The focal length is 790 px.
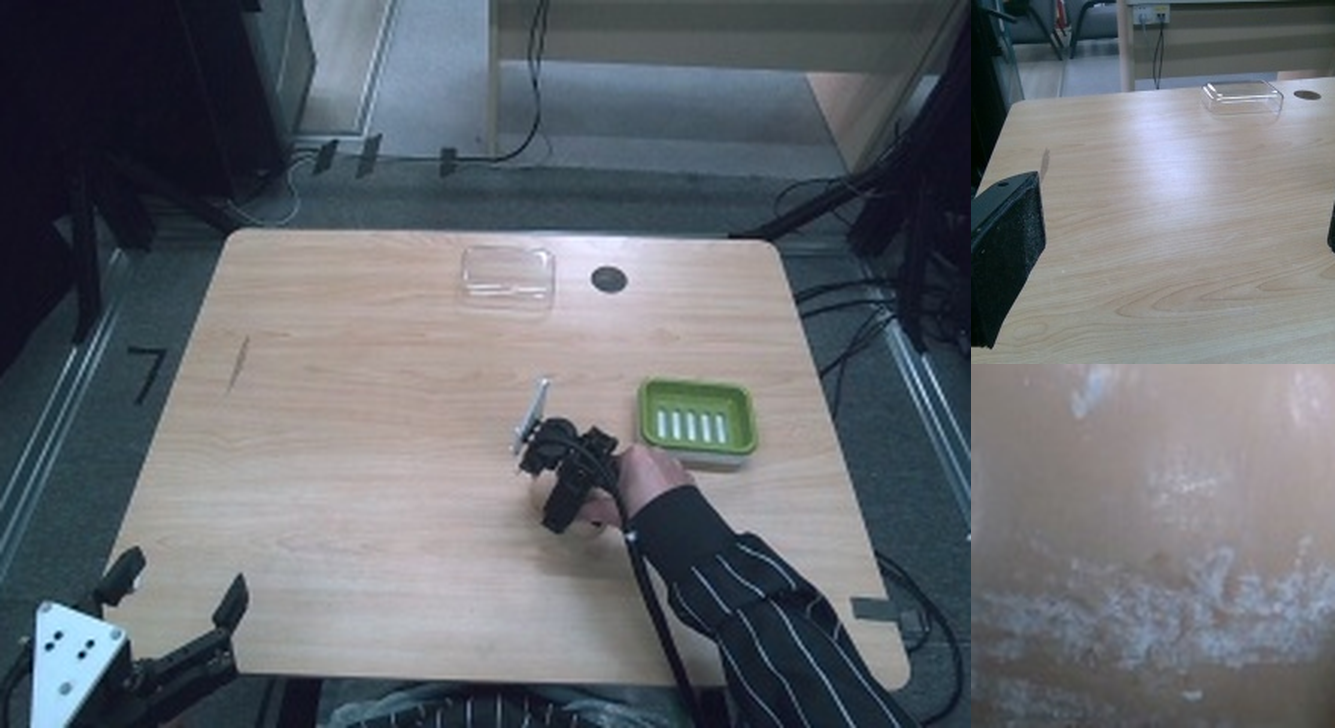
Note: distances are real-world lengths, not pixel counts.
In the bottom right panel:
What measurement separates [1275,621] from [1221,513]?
1.1 cm

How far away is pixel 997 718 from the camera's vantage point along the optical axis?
2.66 inches

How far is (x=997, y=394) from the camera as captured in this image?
0.065 m

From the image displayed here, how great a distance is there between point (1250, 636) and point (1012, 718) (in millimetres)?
22

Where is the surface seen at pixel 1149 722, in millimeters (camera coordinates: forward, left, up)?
(69, 0, -16)

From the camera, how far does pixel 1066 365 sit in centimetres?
6.5

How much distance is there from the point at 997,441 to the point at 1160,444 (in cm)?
1.3

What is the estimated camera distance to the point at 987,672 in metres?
0.067

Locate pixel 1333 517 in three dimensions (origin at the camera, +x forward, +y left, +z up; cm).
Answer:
(7.4, -1.6, 0.3)

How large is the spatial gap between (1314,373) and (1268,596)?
0.067ft

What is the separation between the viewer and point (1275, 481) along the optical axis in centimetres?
7.0

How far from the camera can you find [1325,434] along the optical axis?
0.073 meters

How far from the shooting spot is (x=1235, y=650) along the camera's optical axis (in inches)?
2.76

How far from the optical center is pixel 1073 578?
6.5cm

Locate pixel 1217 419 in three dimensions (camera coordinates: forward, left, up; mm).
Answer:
(67, -5, 11)

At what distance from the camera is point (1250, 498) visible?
0.068m
